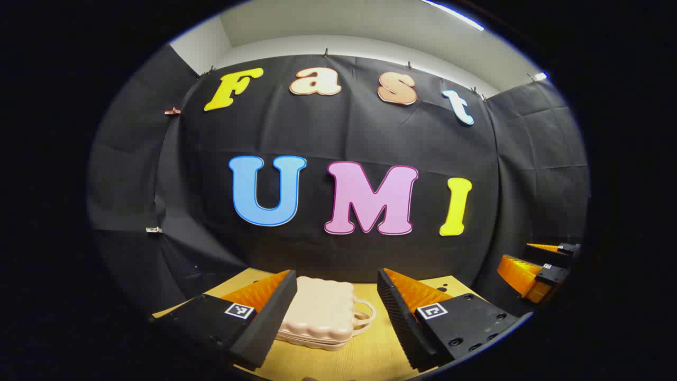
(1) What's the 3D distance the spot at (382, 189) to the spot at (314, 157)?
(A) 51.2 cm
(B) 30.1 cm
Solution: B
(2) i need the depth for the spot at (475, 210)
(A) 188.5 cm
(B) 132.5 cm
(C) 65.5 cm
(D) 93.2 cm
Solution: C
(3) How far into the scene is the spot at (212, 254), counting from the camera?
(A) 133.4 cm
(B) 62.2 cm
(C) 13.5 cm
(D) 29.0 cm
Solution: B
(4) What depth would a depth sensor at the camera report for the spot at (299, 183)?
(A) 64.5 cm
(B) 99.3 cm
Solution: A
